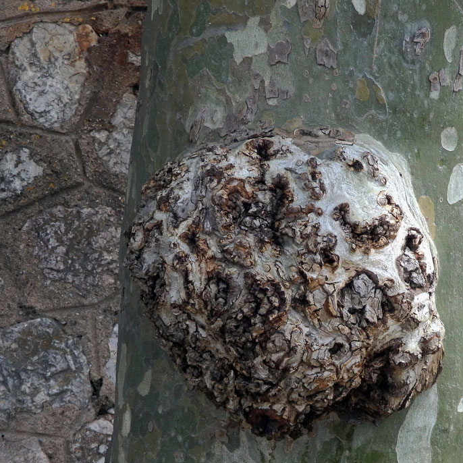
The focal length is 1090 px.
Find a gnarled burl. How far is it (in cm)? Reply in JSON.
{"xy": [291, 279], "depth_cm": 92.1}
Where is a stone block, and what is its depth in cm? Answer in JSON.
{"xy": [4, 381], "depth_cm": 192.8}
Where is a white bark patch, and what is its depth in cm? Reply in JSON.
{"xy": [416, 442], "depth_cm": 97.5}
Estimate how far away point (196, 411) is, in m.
0.972
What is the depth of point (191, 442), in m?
0.974
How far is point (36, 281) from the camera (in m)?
1.967
